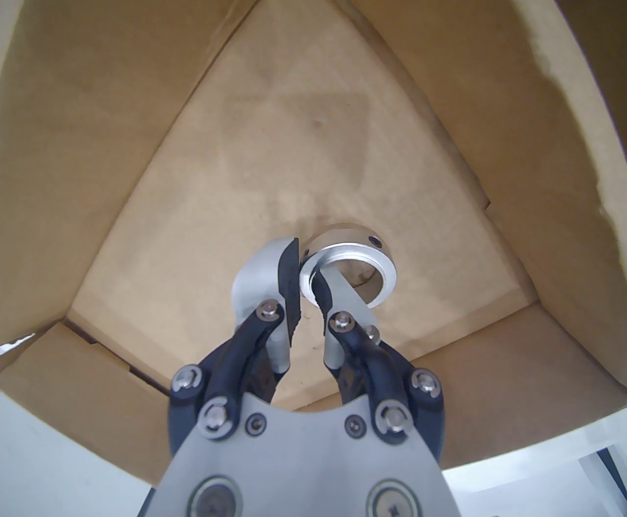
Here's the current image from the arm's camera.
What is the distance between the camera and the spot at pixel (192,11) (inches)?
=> 2.9 inches
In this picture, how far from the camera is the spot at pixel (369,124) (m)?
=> 0.099 meters
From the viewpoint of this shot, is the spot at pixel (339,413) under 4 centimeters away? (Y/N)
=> N
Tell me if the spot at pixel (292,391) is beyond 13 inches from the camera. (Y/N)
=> N
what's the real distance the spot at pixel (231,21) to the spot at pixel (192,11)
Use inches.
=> 0.7 inches
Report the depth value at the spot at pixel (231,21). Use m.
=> 0.085 meters
